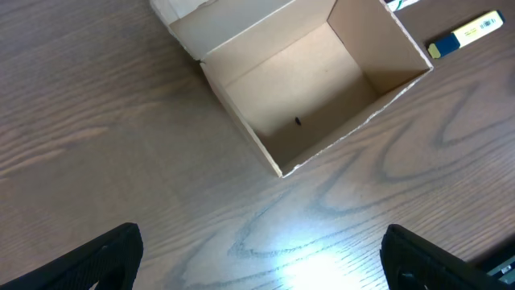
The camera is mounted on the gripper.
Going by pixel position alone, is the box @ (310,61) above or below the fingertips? Above
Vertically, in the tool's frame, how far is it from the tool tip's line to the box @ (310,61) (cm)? up: 1.8
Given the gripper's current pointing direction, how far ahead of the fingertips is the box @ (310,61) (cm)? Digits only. 30.3
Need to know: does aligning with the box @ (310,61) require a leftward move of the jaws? No
